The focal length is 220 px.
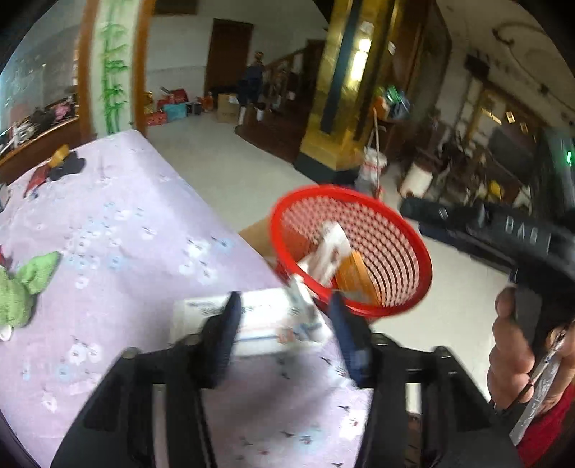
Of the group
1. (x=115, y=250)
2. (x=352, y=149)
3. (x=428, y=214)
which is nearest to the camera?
(x=428, y=214)

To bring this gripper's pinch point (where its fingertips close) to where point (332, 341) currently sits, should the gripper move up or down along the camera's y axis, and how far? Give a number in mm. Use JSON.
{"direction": "down", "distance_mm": 51}

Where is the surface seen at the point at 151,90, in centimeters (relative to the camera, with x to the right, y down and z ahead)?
(-250.4, -276.7, 283.9)

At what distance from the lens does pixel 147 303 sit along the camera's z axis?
0.553 ft

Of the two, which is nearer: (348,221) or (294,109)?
(348,221)

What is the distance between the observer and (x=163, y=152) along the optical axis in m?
2.162

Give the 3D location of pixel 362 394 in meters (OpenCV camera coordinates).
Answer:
(0.059, 0.121, 0.134)

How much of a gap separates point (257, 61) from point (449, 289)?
3320 millimetres

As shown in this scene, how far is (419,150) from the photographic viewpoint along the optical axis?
2323 millimetres

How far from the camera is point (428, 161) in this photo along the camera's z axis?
7.554 feet

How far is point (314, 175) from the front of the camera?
6.721 feet

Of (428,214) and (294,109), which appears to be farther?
(294,109)

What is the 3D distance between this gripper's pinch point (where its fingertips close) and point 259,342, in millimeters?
58

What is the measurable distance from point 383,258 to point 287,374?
0.247 m

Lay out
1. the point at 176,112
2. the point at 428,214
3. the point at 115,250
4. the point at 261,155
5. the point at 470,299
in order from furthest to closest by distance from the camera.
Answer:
the point at 176,112 > the point at 261,155 > the point at 470,299 > the point at 115,250 > the point at 428,214

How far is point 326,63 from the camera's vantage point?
4.617ft

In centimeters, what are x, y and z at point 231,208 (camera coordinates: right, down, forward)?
(-39.6, -22.6, 157.5)

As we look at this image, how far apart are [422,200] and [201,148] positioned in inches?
104.56

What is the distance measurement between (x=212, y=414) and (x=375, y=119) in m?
2.163

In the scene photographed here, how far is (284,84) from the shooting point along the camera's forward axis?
8.634 feet

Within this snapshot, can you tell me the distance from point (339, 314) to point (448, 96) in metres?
5.339

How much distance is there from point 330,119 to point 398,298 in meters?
1.814

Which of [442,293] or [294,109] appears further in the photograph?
[294,109]

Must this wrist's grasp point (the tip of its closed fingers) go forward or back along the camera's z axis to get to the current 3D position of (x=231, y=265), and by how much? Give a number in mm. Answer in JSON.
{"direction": "forward", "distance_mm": 84}

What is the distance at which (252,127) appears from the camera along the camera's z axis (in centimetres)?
274.8

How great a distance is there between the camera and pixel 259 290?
19.8cm

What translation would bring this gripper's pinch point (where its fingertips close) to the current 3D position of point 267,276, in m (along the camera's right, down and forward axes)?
(-0.018, 0.001, 0.084)
